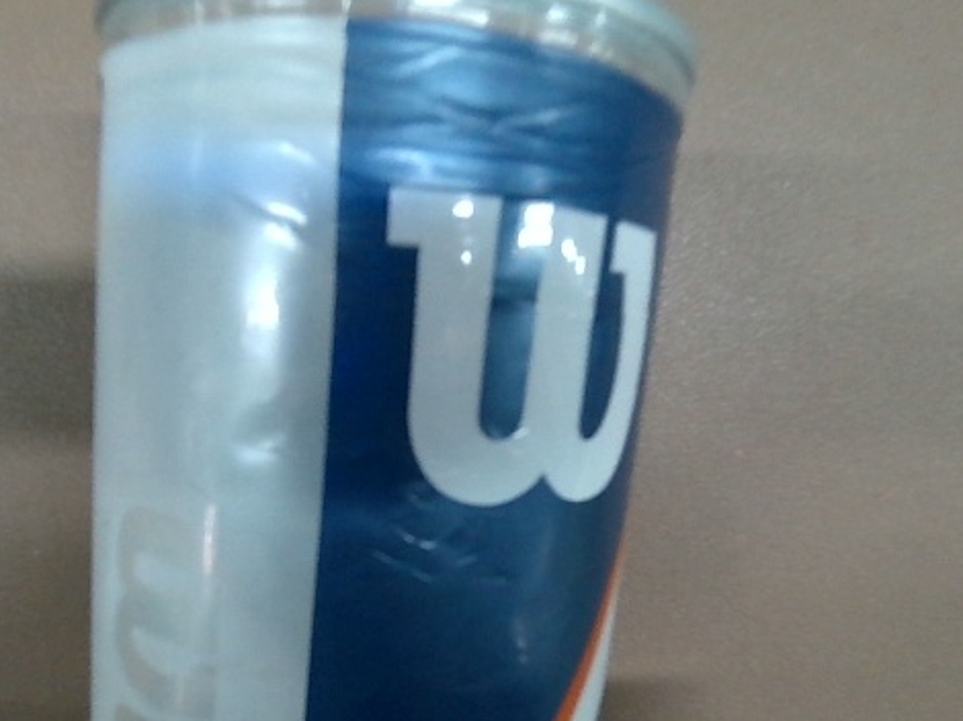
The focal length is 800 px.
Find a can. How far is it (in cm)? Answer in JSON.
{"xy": [382, 211], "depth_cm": 8.4}
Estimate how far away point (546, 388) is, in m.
0.094
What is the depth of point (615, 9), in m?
0.122
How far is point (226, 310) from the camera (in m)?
0.088
